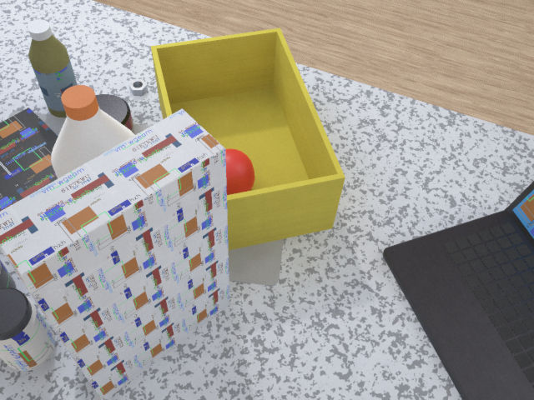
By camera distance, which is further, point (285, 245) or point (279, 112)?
point (279, 112)

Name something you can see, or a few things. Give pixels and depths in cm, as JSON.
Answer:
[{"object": "box", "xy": [128, 249], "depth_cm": 48.8}, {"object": "nut", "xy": [139, 85], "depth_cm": 96.7}]

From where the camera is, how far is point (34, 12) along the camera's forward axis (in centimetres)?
107.3

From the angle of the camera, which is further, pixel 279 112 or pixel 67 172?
pixel 279 112

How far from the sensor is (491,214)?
32.81 inches

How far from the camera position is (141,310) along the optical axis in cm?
58.0

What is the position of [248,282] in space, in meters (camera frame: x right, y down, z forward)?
(-0.025, 0.111, 0.765)

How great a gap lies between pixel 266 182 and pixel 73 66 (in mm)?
416

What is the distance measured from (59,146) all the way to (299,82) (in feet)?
1.241

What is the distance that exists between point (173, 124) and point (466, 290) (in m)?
0.470

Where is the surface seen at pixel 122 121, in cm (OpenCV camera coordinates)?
(-22.1, -12.0, 87.6)

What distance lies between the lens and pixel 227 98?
0.957 metres

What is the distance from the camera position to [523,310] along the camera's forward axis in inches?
29.34

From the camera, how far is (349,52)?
2.239 metres

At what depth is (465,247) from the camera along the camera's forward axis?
797 millimetres

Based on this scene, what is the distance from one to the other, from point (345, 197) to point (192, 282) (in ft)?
1.050

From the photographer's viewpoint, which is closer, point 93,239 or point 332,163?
point 93,239

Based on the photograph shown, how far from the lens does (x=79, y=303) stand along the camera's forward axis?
0.491 metres
